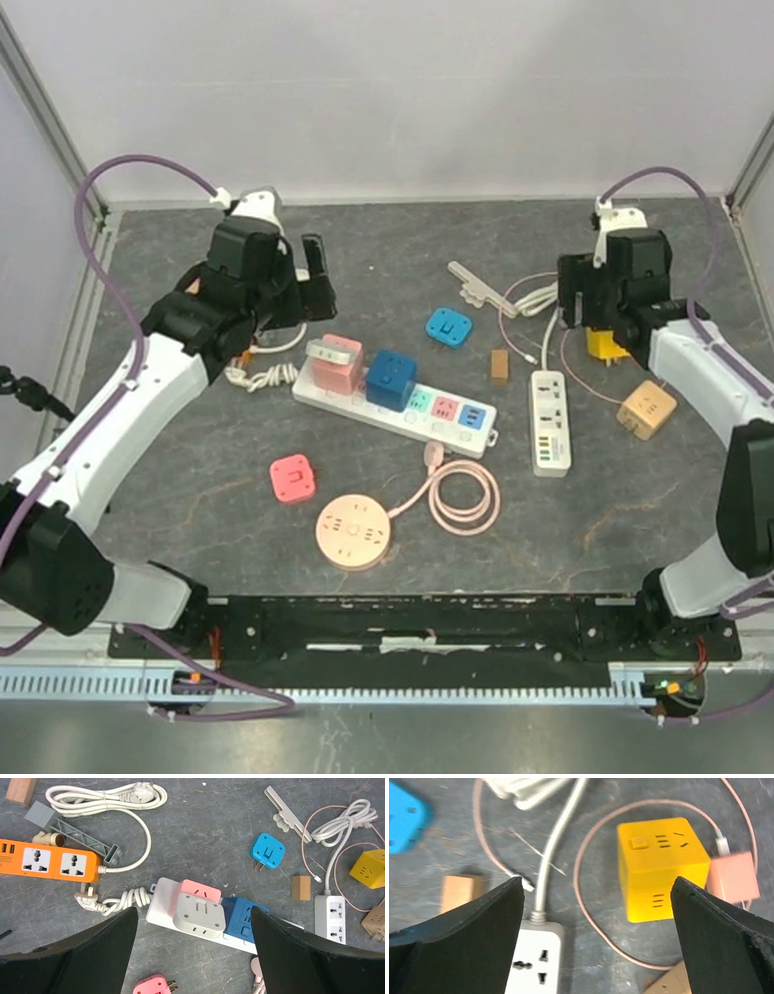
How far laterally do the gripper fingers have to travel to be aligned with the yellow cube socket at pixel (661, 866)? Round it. It comes to 0.04 m right.
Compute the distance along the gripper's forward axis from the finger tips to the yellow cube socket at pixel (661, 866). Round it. About 0.03 m.
